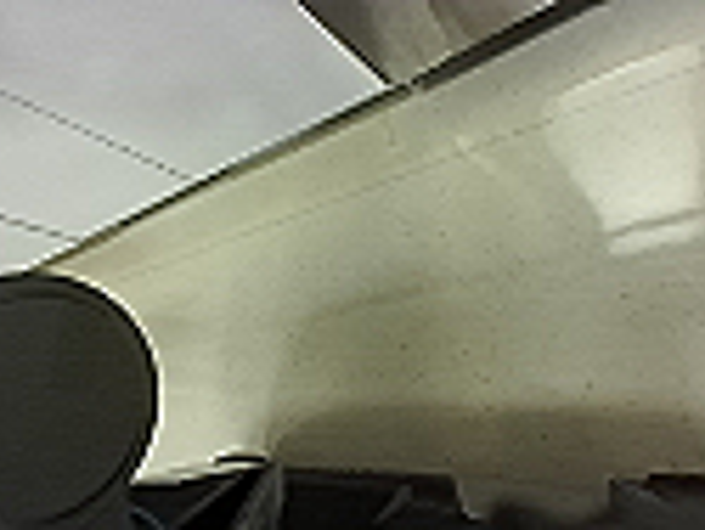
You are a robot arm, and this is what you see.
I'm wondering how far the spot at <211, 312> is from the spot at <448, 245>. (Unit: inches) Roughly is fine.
~21 inches
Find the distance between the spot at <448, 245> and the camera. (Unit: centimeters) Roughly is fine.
About 75 centimeters from the camera.
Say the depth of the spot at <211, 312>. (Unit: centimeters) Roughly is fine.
It's about 104 centimeters away.
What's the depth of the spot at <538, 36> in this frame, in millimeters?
About 750 millimeters.
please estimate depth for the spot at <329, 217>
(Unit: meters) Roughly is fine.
Looks like 0.91 meters.
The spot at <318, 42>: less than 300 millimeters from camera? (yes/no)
No.
